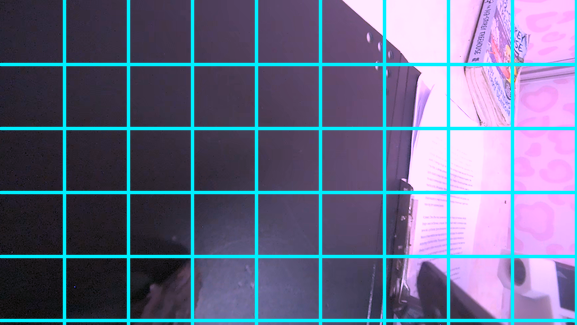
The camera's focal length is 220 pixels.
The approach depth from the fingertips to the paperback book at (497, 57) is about 30.3 centimeters.
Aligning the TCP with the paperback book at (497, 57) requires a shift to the right.
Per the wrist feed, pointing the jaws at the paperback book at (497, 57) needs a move up.
